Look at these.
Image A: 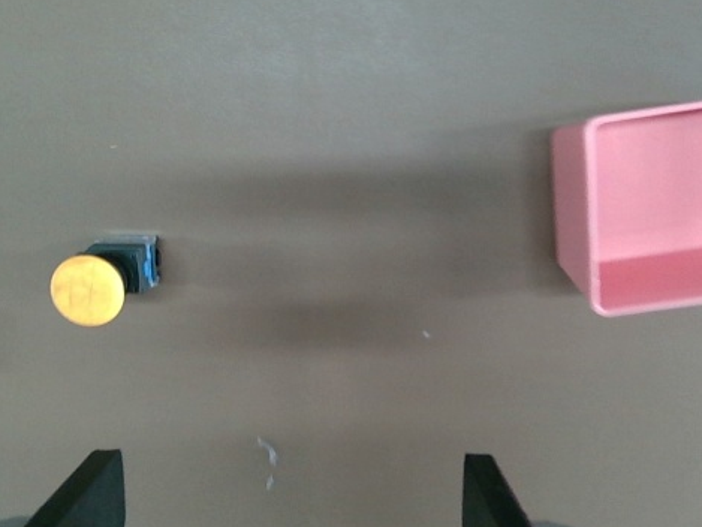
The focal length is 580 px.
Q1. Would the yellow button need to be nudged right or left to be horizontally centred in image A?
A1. right

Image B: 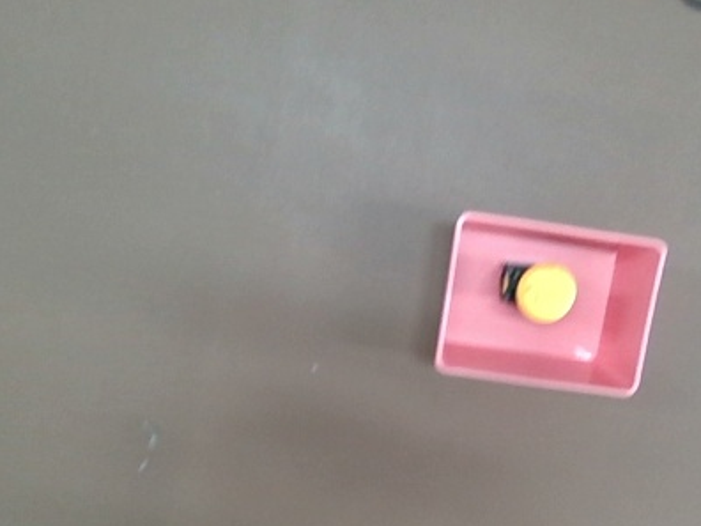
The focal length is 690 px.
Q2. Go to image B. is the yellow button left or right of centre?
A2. right

